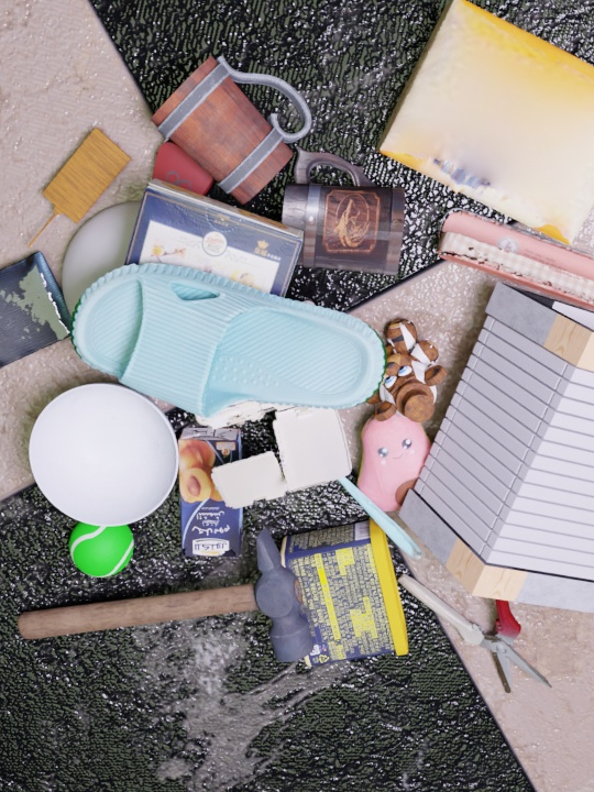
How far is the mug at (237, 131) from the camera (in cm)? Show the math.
Edges: (186, 80), (285, 164)
Real size parallel to the image plane: about 11.8 cm
Apparent size = sqrt((285 - 186)^2 + (164 - 80)^2) = 130 px
Focal length: about 1010 px
Distance from the camera = focal length * real size / apparent size = 1010 * 11.8 / 130 = 91.7 cm
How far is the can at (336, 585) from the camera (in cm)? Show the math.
Edges: (331, 526), (358, 658)
Real size parallel to the image plane: about 13.8 cm
Apparent size = sqrt((358 - 331)^2 + (658 - 526)^2) = 135 px
Distance from the camera = focal length * real size / apparent size = 1010 * 13.8 / 135 = 103.2 cm
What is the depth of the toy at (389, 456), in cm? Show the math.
Edges: (406, 416), (371, 500)
Real size parallel to the image plane: about 9.0 cm
Apparent size = sqrt((406 - 371)^2 + (500 - 416)^2) = 91 px
Distance from the camera = focal length * real size / apparent size = 1010 * 9.0 / 91 = 99.9 cm
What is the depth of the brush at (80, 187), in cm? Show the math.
Edges: (113, 142), (28, 245)
Real size parallel to the image plane: about 12.8 cm
Apparent size = sqrt((113 - 28)^2 + (245 - 142)^2) = 134 px
Distance from the camera = focal length * real size / apparent size = 1010 * 12.8 / 134 = 96.5 cm
